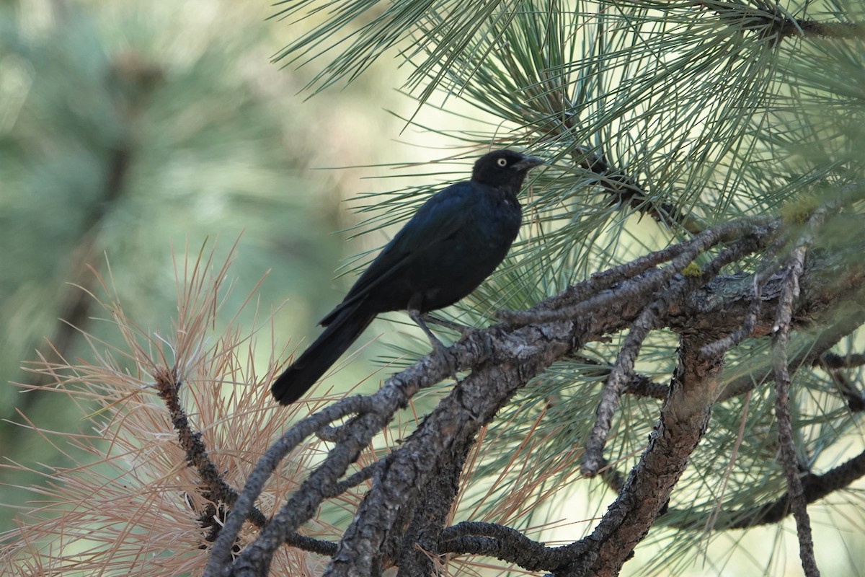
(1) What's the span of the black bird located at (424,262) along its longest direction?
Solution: ~215 millimetres
